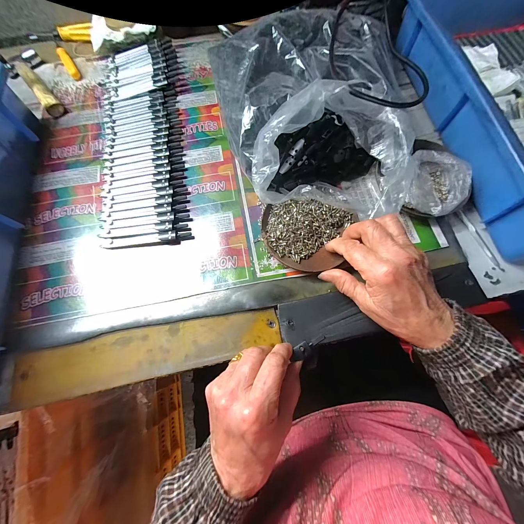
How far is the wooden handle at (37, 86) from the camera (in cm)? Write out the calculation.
Edge pixels: (16, 61), (61, 117)
Actual size ≈ 11.6 cm
Size in the image = √((61 - 16)² + (117 - 61)²) = 72 px
Focal length ≈ 230 px
Depth = focal length × actual size / size in the image = 230 × 11.6 / 72 = 37.1 cm
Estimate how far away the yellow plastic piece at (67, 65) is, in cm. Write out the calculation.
Edge pixels: (57, 46), (79, 81)
Actual size ≈ 6.9 cm
Size in the image = √((79 - 57)² + (81 - 46)²) = 41 px
Depth = focal length × actual size / size in the image = 230 × 6.9 / 41 = 38.7 cm
